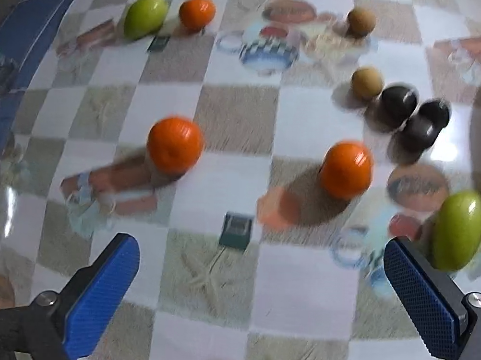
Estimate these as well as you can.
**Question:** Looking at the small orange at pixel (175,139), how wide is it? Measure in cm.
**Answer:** 3.9 cm

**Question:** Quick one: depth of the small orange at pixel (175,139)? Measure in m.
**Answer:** 0.190 m

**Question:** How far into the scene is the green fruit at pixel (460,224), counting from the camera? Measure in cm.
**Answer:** 14.7 cm

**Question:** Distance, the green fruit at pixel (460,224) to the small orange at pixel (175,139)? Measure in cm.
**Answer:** 19.2 cm

